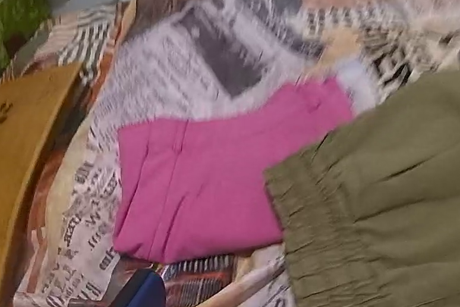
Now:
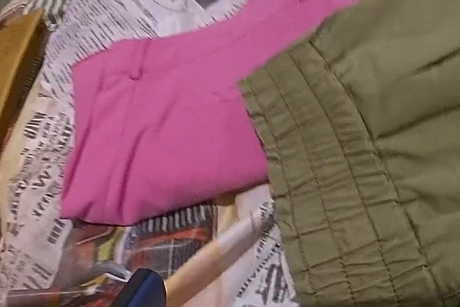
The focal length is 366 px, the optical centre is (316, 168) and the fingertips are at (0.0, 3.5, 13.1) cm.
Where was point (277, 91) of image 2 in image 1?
[290, 182]
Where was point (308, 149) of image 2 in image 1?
[310, 223]
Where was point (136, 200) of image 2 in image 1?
[177, 247]
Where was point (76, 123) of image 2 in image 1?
[122, 178]
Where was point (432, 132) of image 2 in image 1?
[391, 219]
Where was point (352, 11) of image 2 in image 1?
[347, 128]
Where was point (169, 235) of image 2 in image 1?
[199, 275]
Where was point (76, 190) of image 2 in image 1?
[127, 233]
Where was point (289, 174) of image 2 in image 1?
[298, 239]
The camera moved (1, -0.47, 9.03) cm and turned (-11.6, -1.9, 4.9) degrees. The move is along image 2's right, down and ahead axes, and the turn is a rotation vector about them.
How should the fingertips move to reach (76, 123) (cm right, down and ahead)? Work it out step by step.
Match in image 1: (122, 178)
Lens distortion: too large to triangulate
Depth by eye ≈ 25.3 cm
Right of the camera ≈ -19.8 cm
Down from the camera ≈ -3.7 cm
Offset = (right, down, depth) - fingertips = (-19.8, -3.7, 25.3) - (0.0, 3.5, 13.1) = (-19.8, -7.2, 12.2) cm
Between the fingers? no
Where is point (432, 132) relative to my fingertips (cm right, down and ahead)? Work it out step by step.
Match in image 1: (391, 219)
Lens distortion: small
Corrected for the turn = (391, 219) rotated by (11.6, 1.9, -4.9) degrees = (404, 138)
Disparity in x = 404 - 432 = -28 px
Pixels from centre = 404 - 316 = 88 px
Depth = (focal length * move right - pixels from centre * move ahead) / disparity = (366 * 1 - 88 * 9.03) / (-28) = (366 - 794.64) / (-28) = -428.64 / (-28) = 15.3 cm
Right of the camera ≈ 5.1 cm
Down from the camera ≈ -1.6 cm
Offset = (right, down, depth) - fingertips = (5.1, -1.6, 15.3) - (0.0, 3.5, 13.1) = (5.1, -5.1, 2.2) cm
Between the fingers? no
